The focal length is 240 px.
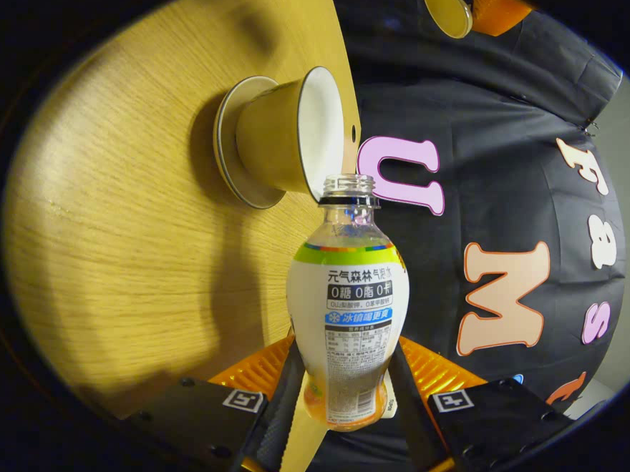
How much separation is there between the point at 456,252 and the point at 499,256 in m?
0.15

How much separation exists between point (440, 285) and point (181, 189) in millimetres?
715

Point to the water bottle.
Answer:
(347,310)

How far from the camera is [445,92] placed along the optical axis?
0.64m

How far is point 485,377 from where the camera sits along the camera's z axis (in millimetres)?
466

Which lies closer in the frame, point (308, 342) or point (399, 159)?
point (308, 342)

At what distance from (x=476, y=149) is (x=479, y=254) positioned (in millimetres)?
498

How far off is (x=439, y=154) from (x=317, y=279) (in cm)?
88.1

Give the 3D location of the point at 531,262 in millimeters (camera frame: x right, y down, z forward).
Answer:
(698, 103, 487)

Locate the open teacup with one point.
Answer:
[291,138]

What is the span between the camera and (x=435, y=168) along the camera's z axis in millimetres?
721

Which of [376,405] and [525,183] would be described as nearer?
[376,405]

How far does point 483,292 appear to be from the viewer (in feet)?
1.78

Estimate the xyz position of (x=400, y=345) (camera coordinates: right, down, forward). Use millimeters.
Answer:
(47, 73, 111)

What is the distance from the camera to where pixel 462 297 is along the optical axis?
575 millimetres

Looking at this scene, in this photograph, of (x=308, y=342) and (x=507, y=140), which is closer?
(x=308, y=342)

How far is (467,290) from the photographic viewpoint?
574 mm

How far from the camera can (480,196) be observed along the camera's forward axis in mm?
637

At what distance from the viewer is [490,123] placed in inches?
26.02
